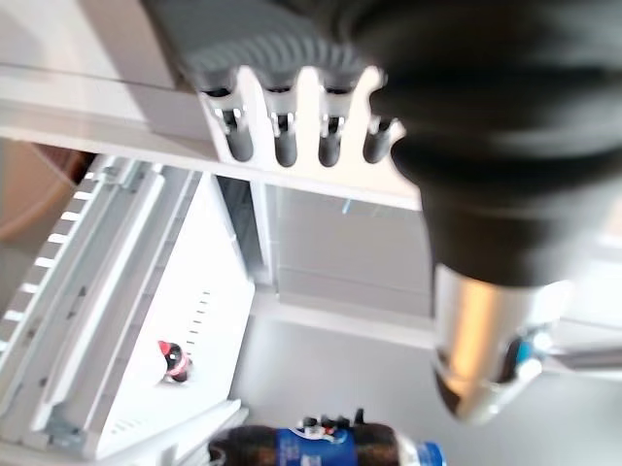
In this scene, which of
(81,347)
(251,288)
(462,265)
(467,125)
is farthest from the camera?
(251,288)

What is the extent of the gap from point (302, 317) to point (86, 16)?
0.904 m

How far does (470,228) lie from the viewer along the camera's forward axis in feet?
0.215

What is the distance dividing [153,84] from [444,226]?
233 mm

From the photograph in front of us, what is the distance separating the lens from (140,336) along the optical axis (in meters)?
0.281

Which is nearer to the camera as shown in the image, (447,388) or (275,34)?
(275,34)

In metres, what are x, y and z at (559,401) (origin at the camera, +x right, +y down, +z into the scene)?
(0.774, 0.486, 0.973)

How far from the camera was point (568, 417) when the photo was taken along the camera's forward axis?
3.154 feet

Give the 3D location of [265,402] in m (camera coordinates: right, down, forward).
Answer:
(-0.159, 0.470, 0.939)

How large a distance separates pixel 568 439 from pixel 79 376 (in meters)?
1.296

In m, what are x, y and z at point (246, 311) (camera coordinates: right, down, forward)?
(-0.225, 0.194, 0.962)

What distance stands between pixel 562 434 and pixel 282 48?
4.361 ft

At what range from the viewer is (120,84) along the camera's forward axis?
0.722 feet

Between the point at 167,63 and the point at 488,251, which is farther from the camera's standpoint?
the point at 167,63

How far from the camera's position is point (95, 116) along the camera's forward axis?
0.253 meters

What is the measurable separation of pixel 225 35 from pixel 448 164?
5.7 cm

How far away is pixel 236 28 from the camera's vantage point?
67 millimetres

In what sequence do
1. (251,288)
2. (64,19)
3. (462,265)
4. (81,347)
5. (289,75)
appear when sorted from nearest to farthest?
(462,265), (289,75), (64,19), (81,347), (251,288)

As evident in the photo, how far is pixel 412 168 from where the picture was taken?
0.065 meters

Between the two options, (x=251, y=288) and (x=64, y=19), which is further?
(x=251, y=288)

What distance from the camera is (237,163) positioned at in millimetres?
245

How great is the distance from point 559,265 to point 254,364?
999mm

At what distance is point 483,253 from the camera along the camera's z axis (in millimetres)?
69
